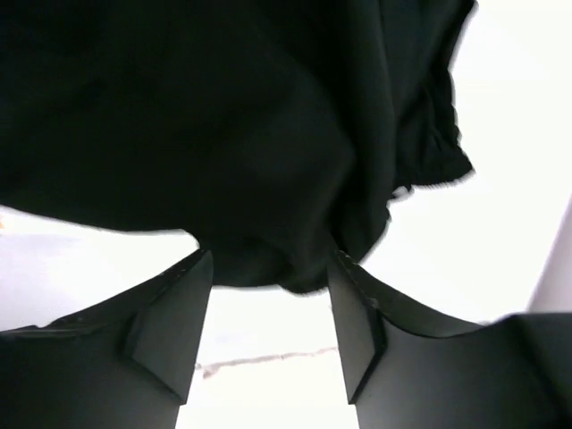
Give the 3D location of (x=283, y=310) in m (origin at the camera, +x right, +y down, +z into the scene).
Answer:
(-0.004, 0.084, 0.321)

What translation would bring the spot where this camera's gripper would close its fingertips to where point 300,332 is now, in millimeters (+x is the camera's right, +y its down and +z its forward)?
(18, 94, 191)

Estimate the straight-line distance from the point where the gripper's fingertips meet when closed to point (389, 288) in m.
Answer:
0.06

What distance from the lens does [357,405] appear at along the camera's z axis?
9.9 centimetres

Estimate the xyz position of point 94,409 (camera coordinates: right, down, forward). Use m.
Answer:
(-0.035, 0.034, 0.062)

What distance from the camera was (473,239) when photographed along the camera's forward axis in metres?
0.47

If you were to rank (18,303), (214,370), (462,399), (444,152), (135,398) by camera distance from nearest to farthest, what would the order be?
(462,399)
(135,398)
(18,303)
(214,370)
(444,152)

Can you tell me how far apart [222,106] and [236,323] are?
181mm

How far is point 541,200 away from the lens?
54.5 cm

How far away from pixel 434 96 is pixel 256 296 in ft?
0.81

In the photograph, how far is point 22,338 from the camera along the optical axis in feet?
0.14

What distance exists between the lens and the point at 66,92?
0.560ft

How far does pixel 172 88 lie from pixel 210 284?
0.372 feet

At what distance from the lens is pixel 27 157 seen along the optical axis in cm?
16.5

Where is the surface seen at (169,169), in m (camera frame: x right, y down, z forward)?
(-0.065, -0.027, 0.189)

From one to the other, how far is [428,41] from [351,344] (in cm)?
27.6

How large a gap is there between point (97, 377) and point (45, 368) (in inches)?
0.42

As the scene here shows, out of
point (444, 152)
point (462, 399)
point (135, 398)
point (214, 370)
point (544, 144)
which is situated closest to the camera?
point (462, 399)

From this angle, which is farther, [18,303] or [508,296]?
[508,296]

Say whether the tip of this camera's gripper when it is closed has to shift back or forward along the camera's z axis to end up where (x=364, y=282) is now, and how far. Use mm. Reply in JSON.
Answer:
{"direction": "back", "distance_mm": 46}

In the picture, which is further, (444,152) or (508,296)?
(508,296)

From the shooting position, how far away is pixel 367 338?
86 millimetres

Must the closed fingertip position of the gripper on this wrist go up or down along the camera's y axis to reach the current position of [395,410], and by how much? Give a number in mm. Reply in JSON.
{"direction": "down", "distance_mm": 23}

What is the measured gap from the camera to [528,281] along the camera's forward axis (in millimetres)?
610

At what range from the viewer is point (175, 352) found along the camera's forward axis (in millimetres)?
98

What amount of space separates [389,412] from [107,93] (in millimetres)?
190

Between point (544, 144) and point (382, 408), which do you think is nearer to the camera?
point (382, 408)
